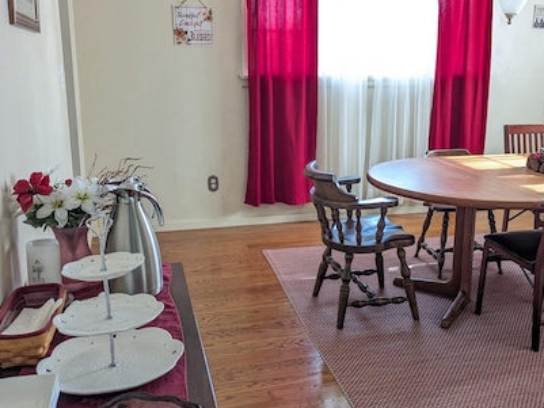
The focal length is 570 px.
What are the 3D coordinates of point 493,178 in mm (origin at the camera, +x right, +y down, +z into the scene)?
(1152, -134, 2893)

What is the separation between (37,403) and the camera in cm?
107

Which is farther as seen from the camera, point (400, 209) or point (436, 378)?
point (400, 209)

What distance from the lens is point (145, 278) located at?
1568 millimetres

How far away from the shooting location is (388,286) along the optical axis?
333 centimetres

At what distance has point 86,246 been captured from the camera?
1595 millimetres

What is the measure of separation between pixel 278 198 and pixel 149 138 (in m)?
1.08

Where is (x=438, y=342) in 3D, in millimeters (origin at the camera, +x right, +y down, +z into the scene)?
(781, 649, 2634)

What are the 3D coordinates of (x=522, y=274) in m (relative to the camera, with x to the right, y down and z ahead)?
(1.55, 0.44, 3.43)

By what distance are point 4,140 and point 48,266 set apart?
33 centimetres

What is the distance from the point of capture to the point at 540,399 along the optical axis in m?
2.14

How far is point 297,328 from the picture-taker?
284cm

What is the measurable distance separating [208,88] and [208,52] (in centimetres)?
27

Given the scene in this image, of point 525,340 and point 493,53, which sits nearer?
point 525,340

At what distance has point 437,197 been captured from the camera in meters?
2.51

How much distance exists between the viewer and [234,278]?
354 cm

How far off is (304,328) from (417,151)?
2456 millimetres

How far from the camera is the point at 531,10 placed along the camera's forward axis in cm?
479

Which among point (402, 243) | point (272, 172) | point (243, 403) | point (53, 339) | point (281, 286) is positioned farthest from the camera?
point (272, 172)

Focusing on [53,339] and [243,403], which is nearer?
[53,339]

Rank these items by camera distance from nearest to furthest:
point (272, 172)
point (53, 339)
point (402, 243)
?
point (53, 339) < point (402, 243) < point (272, 172)

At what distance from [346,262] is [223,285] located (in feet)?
3.05

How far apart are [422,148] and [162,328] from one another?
3.79 meters
